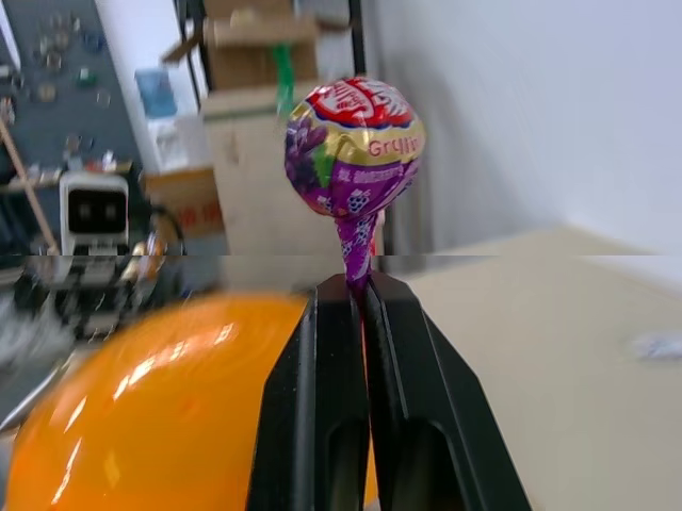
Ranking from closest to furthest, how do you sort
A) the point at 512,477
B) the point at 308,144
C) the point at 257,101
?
1. the point at 512,477
2. the point at 308,144
3. the point at 257,101

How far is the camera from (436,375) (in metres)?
0.064

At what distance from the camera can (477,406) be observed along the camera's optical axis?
61mm

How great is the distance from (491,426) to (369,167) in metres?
0.053

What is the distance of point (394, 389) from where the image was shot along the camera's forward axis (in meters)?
0.063

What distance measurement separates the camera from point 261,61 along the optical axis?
0.899 meters

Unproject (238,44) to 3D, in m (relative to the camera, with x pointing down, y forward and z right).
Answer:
(-0.442, 0.878, -0.204)

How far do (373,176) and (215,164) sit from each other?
88.1cm

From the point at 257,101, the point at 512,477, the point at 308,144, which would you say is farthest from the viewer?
the point at 257,101

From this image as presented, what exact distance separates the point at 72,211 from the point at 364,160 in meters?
0.258

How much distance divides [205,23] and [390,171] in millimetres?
949

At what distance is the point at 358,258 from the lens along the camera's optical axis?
9.3cm

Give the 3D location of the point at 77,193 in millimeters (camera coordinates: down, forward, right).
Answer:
(-40, 272, -168)

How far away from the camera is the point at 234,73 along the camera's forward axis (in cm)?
89.6

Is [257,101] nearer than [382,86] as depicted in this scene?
No

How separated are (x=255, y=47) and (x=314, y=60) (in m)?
0.129

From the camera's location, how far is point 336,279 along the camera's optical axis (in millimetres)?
94

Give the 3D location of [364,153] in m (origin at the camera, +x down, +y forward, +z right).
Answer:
(-0.021, 0.086, 0.006)

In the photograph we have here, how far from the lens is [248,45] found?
2.903ft

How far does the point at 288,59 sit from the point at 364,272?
3.024 feet

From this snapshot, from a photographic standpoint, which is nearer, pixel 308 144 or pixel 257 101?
pixel 308 144

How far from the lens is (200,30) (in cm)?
89.8
